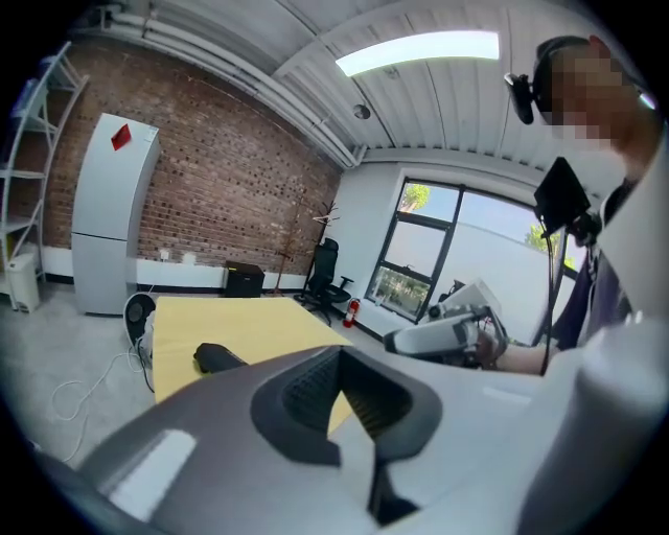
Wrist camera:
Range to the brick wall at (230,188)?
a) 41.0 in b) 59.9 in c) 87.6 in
b) 59.9 in
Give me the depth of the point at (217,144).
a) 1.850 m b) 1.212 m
b) 1.212 m
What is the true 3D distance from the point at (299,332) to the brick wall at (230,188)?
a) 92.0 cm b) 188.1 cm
b) 188.1 cm
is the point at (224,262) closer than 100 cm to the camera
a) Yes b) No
b) No
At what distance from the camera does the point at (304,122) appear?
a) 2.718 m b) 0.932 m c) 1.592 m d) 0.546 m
c) 1.592 m
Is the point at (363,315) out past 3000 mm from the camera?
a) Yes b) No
b) No
